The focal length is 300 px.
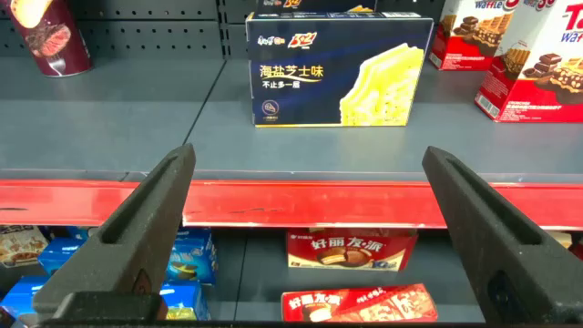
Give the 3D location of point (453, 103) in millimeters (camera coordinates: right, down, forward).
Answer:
(204, -75, 376)

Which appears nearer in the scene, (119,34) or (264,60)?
(264,60)

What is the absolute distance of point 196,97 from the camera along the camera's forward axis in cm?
39.0

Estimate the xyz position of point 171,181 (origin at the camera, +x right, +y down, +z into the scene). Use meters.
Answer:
(-0.039, 0.006, 0.098)

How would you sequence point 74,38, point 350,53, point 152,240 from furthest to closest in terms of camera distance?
point 74,38
point 350,53
point 152,240

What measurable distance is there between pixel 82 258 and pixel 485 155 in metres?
0.32

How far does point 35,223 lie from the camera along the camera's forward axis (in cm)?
28.0

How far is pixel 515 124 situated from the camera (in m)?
0.33

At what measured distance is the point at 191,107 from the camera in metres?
0.37

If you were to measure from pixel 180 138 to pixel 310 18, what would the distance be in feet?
0.58

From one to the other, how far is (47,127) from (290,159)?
27.5cm

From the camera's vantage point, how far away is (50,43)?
40.2 centimetres

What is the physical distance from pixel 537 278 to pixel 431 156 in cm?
5.8

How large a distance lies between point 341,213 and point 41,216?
0.912 feet

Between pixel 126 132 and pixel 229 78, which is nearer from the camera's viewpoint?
pixel 126 132

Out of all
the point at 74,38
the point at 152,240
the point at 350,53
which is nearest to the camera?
the point at 152,240

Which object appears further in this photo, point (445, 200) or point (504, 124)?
point (504, 124)

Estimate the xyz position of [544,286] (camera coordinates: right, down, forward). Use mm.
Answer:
(55, 27, 65)

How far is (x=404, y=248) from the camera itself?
581 millimetres

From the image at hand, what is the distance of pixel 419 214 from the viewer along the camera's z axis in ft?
0.89

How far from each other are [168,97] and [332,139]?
0.22 metres

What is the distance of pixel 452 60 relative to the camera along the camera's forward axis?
45.8 centimetres

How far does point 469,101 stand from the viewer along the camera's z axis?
37.9 centimetres
